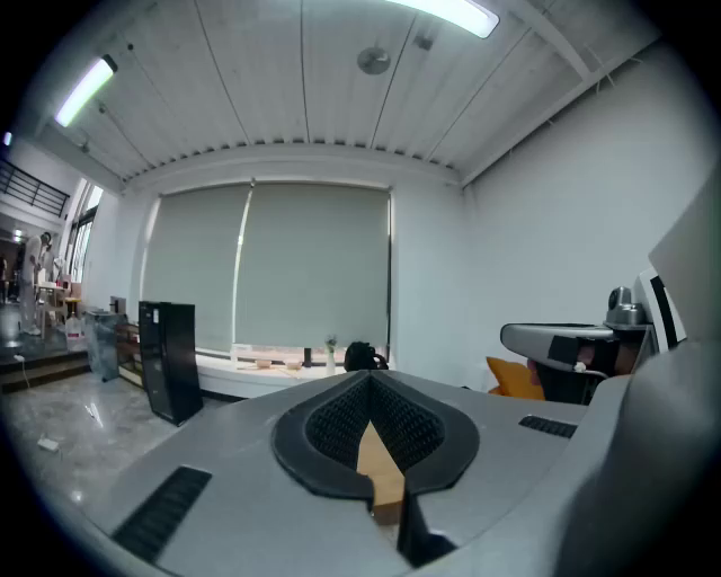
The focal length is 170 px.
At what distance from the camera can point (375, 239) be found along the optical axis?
187.4cm

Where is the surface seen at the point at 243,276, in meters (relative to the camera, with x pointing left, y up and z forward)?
(1.299, 0.102, 1.600)

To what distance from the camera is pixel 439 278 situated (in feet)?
5.742

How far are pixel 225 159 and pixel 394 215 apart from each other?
2.110 m

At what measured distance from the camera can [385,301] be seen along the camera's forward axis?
184.5cm

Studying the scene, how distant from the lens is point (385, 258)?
6.163 feet

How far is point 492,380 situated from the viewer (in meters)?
1.400

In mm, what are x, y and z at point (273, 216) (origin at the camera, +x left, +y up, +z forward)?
(1028, 776, 1693)

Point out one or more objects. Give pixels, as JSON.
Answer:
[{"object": "black box", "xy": [169, 358]}]

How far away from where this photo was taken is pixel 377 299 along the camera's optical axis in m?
1.831

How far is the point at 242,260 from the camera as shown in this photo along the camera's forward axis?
63.26 inches

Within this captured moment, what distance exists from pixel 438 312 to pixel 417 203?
49.16 inches

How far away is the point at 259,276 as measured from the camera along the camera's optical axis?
163.0 centimetres

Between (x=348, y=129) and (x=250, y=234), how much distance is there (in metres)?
1.542

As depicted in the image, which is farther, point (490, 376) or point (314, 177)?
point (314, 177)

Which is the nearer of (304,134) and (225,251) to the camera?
(304,134)

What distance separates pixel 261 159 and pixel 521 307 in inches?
120.48
